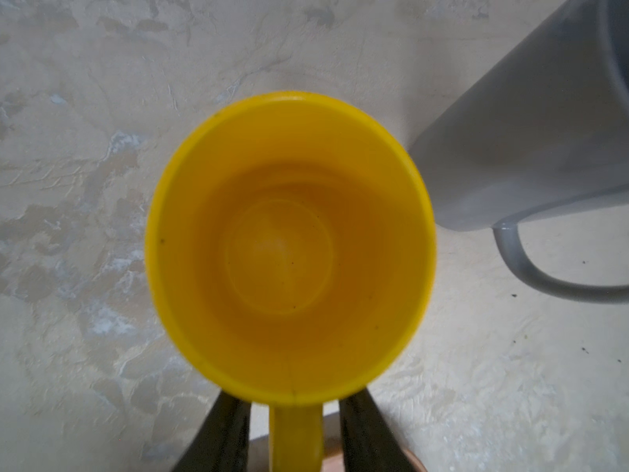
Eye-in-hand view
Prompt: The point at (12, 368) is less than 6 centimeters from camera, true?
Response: No

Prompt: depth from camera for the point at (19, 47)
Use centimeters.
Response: I'd say 15.3 centimeters.

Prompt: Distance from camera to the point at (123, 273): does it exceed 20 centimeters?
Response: No

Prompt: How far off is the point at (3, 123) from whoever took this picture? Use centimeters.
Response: That's 14.7 centimeters.

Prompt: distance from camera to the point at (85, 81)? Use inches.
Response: 6.2 inches from the camera.

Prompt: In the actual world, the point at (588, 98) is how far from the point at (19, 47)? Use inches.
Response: 11.3 inches or so.

